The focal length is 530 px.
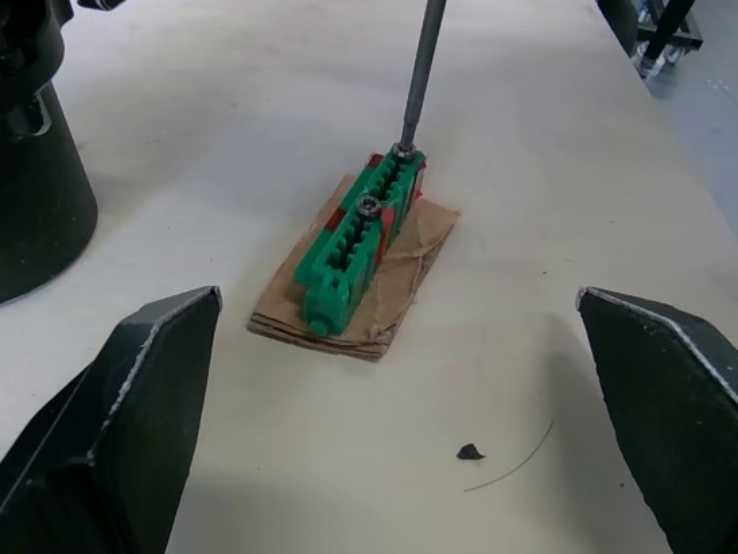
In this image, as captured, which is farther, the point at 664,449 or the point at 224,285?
the point at 224,285

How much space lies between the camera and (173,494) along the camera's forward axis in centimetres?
7.6

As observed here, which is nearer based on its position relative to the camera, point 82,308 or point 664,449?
point 664,449

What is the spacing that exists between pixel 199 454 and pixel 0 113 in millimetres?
62

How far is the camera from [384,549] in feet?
0.260

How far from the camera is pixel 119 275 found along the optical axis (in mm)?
109

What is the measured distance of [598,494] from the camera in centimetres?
8.7

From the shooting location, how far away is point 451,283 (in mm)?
114

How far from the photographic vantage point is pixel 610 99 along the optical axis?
17.2 cm

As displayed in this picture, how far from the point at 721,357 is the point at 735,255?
7.4 cm

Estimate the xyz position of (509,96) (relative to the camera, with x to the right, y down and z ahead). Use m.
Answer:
(0.044, -0.057, 0.167)

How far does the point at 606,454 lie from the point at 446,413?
1.11 inches

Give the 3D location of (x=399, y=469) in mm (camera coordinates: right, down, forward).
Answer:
(5, 32, 88)

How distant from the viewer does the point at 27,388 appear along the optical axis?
3.57 inches

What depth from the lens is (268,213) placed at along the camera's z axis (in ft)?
0.407

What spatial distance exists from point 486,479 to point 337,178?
0.079 m

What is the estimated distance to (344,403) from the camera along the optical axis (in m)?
0.095

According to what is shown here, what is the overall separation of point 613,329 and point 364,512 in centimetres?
5.1

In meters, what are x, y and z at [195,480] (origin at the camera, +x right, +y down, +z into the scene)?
(-0.027, 0.032, 0.083)

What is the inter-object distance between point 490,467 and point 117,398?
2.34 inches
